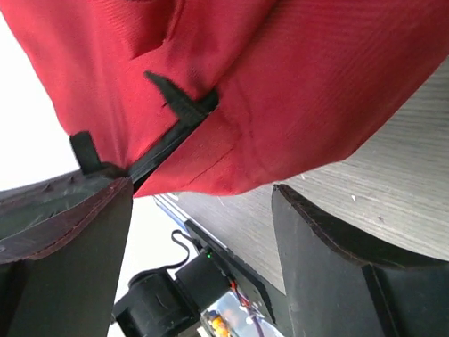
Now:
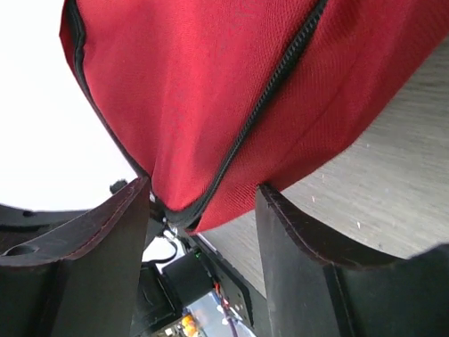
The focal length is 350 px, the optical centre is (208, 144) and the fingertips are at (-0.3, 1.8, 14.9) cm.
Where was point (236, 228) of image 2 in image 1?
[240, 222]
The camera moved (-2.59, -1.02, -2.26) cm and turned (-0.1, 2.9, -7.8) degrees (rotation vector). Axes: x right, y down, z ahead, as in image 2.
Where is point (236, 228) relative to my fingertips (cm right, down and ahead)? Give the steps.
Same point in image 1: (240, 222)
Lens distortion: small
Without the rotation = (240, 222) rotated by (0.1, -2.9, 7.8) degrees = (211, 224)
Parallax in x = 211 - 236 = -25 px
Pixels from centre = 211 - 208 = 3 px
Depth = (focal length · move right - pixels from centre · move ahead) / parallax = (350 · (-2.59) - 3 · (-2.26)) / (-25) = (-906.5 - (-6.78)) / (-25) = -899.72 / (-25) = 36.0 cm
Right of the camera = (x - centre x) · depth / focal length = (236 - 208) · 36.0 / 350 = 2.9 cm
Down from the camera = (y - centre y) · depth / focal length = (228 - 144) · 36.0 / 350 = 8.6 cm
From the fingertips = (right, down, depth) - fingertips = (2.9, 8.6, 36.0) - (-0.3, 1.8, 14.9) = (3.2, 6.8, 21.1) cm
Between the fingers? no
